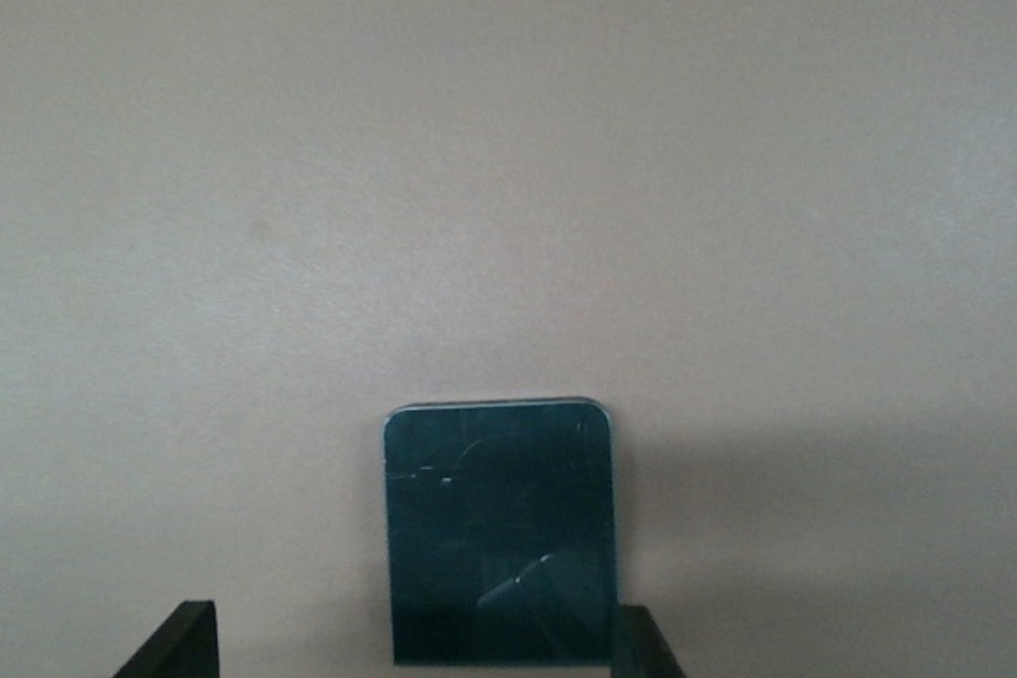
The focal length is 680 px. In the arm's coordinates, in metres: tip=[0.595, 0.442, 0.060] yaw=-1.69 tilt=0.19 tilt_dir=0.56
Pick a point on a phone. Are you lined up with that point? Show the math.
Phone: pixel (501, 505)
Spot straight below the gripper: (447, 571)
Gap right in the picture ≈ 0.018 m
Gap up in the picture ≈ 0.021 m
Picture right, in the arm's axes = (cos(yaw), sin(yaw)) = (cos(-1.69), sin(-1.69)) = (-0.119, -0.993)
Picture up, in the arm's axes = (-sin(yaw), cos(yaw)) = (0.993, -0.119)
Move = gap right × picture right + gap up × picture up = 0.018 × (-0.119, -0.993) + 0.021 × (0.993, -0.119) = (0.019, -0.020) m
Target = tip + move = (0.595, 0.442) + (0.019, -0.020) = (0.614, 0.422) m
Distance to move = √(0.019² + (-0.020)²) = 0.028 m
Lined up (within 0.02 m)? 0.028 ≥ 0.02, so no
